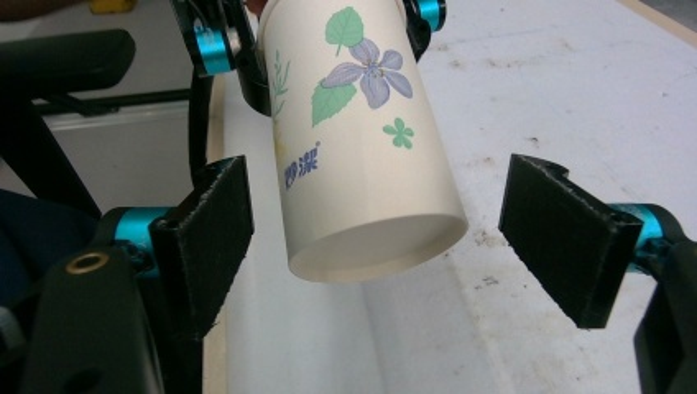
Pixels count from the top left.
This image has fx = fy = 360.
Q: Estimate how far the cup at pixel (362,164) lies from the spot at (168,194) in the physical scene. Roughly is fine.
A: Roughly 114 centimeters
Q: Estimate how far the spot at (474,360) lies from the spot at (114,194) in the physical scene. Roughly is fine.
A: Roughly 120 centimeters
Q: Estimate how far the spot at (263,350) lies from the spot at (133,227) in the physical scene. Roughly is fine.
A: Roughly 15 centimeters
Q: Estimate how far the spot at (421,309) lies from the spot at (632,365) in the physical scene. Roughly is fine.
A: Roughly 11 centimeters
